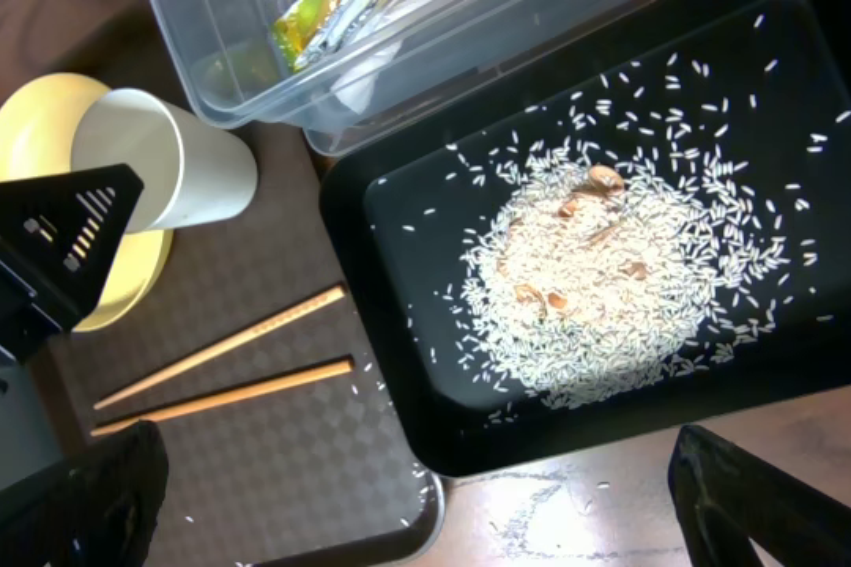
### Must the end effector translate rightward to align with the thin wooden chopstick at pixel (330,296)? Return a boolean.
False

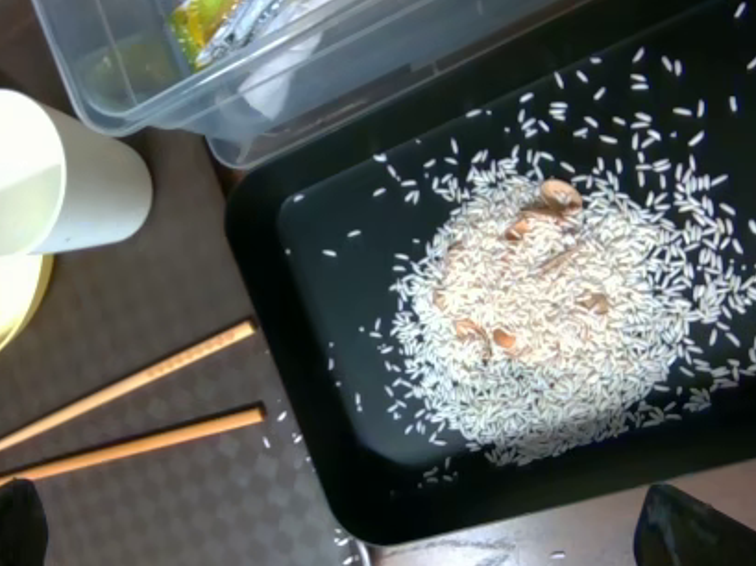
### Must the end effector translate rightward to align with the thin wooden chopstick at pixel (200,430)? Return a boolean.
False

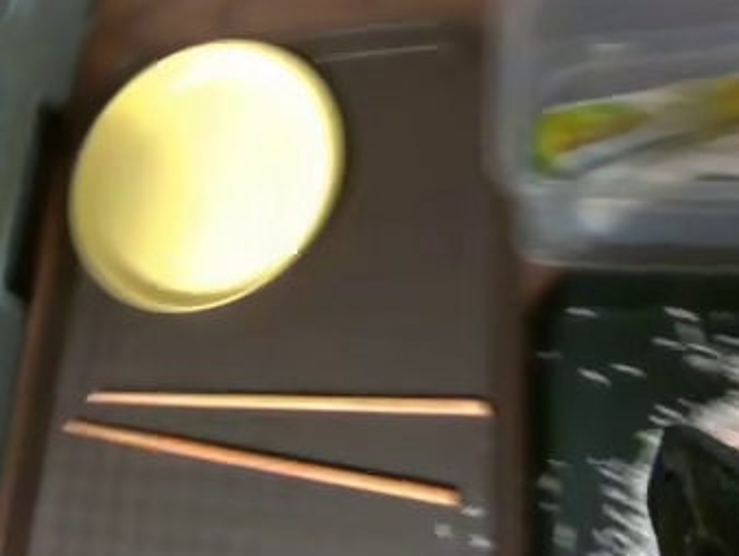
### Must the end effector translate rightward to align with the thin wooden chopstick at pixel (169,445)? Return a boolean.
False

